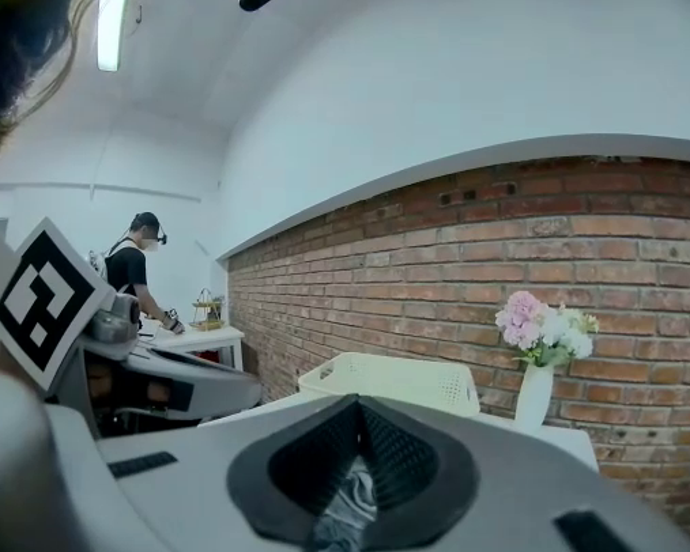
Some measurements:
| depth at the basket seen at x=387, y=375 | 53.3cm |
